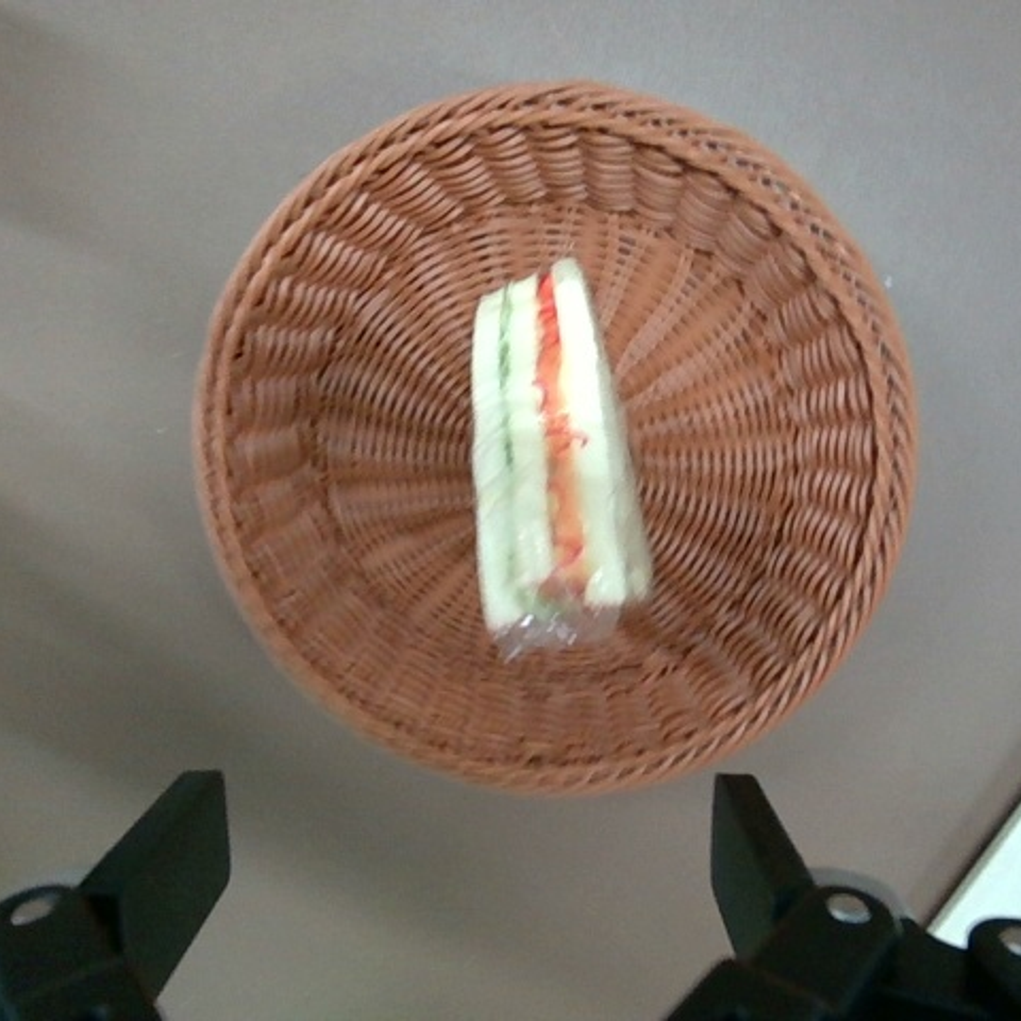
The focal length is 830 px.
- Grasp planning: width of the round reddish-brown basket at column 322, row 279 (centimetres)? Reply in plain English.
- About 28.9 centimetres across.
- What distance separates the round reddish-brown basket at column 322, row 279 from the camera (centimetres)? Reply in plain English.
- That's 34.4 centimetres.
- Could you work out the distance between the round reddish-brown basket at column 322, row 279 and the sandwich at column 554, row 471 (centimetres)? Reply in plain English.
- Somewhere around 14.1 centimetres.
